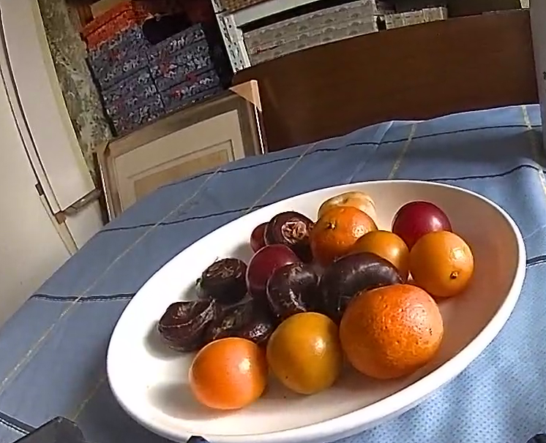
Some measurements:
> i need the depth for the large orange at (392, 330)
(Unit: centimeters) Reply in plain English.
The large orange at (392, 330) lies at roughly 17.6 centimeters from the camera.
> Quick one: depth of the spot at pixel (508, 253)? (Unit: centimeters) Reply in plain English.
The range from the camera to the spot at pixel (508, 253) is 21.6 centimeters.
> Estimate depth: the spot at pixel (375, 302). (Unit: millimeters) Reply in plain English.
The camera is separated from the spot at pixel (375, 302) by 185 millimeters.
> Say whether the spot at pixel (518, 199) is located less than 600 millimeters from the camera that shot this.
yes
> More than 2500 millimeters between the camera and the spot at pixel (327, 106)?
no
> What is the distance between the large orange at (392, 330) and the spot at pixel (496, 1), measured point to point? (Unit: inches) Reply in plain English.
The large orange at (392, 330) and the spot at pixel (496, 1) sit about 47.0 inches from each other.
